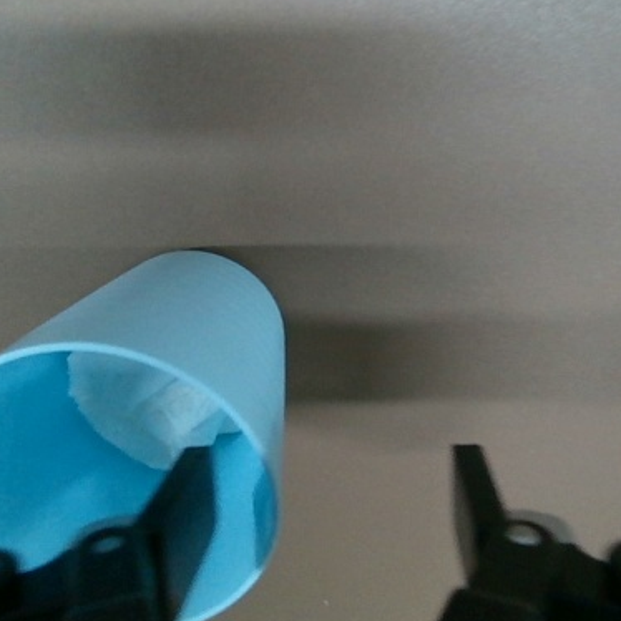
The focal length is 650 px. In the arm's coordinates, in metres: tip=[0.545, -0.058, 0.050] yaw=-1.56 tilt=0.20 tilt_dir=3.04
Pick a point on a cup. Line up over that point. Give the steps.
Cup: pixel (198, 317)
Where the gripper would land: (346, 359)
Gap right in the image ≈ -0.032 m
Gap up in the image ≈ 0.040 m
Image right, in the arm's axes = (cos(yaw), sin(yaw)) = (cos(-1.56), sin(-1.56)) = (0.011, -1.000)
Image up, in the arm's axes = (-sin(yaw), cos(yaw)) = (1.000, 0.011)
Move = gap right × image right + gap up × image up = -0.032 × (0.011, -1.000) + 0.040 × (1.000, 0.011) = (0.040, 0.032) m
Target = tip + move = (0.545, -0.058) + (0.040, 0.032) = (0.585, -0.026) m
Length of the move = √(0.040² + 0.032²) = 0.051 m
Lined up before moving (within 0.02 m)? 0.051 ≥ 0.02, so no
